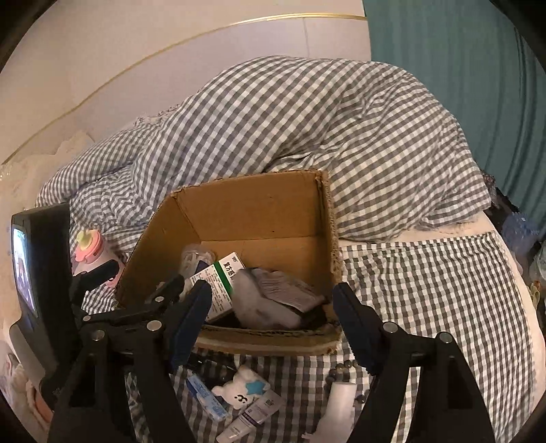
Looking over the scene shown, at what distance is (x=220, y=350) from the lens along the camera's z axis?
244mm

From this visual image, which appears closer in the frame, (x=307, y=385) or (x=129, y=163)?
(x=307, y=385)

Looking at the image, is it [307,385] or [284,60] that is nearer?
[307,385]

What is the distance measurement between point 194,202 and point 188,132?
119 mm

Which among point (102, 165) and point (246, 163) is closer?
point (246, 163)

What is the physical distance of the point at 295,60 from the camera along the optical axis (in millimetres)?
286

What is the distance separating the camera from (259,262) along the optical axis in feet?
1.153

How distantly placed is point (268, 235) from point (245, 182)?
4.57 inches

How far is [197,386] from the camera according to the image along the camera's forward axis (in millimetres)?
198

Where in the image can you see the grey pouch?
(273, 296)

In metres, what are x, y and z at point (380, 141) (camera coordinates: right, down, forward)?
(0.177, -0.138, 0.289)

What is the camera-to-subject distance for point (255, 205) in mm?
328

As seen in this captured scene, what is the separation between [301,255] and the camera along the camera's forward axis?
348 mm

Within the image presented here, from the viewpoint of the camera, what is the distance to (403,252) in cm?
31.9

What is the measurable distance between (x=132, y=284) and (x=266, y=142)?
279 mm

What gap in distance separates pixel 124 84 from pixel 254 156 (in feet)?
4.175

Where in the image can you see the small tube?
[251, 417]

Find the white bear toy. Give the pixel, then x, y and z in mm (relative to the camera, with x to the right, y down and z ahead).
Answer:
[242,383], at (-35, 192, 198)

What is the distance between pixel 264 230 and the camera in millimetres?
367

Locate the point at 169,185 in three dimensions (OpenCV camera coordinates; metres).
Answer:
(-0.180, -0.071, 0.332)
